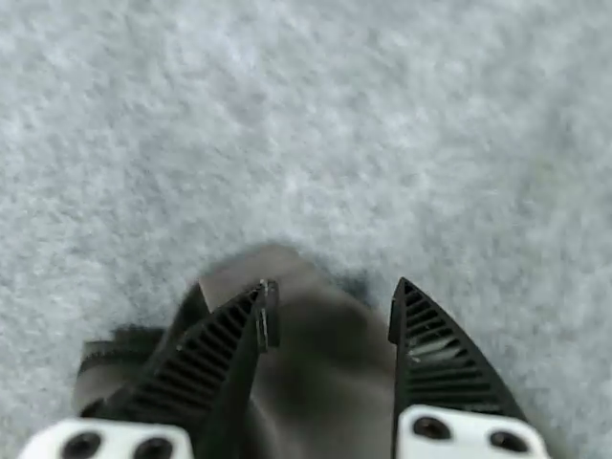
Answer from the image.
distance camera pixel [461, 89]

It's about 119 millimeters away.

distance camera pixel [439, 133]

It's about 125 millimeters away.

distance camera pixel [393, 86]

It's about 120 millimeters away.

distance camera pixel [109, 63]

It's about 120 millimeters away.

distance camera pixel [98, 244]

It's about 148 millimeters away.

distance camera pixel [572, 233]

It's about 139 millimeters away.

